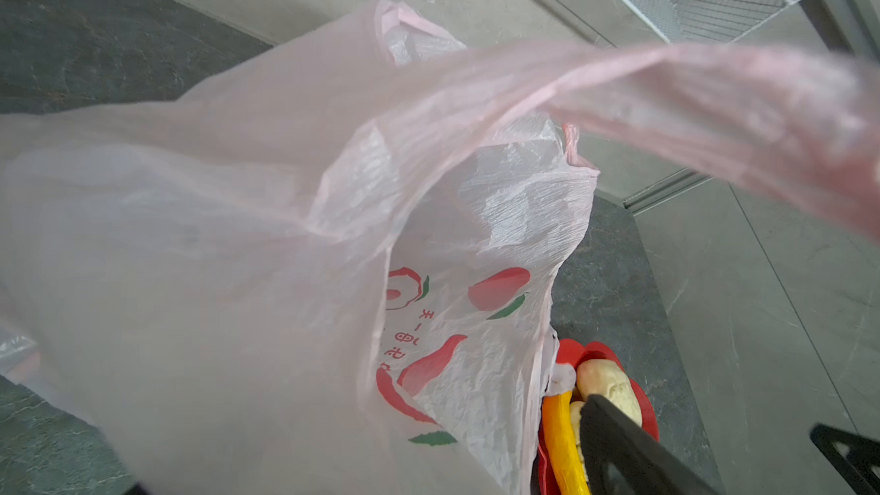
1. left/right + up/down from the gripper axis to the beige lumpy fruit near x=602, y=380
right 9.7 inches and down 10.7 inches
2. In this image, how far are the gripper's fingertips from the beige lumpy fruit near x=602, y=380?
17.3 inches
